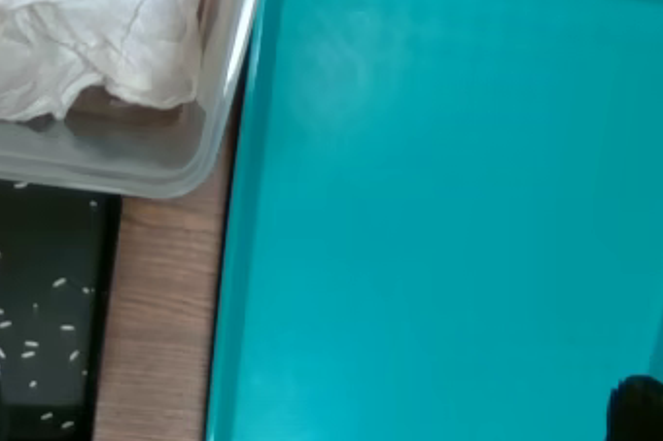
From the wrist camera view, how far is the teal tray at pixel (504, 90) from the fingertips in metres?

0.294 meters

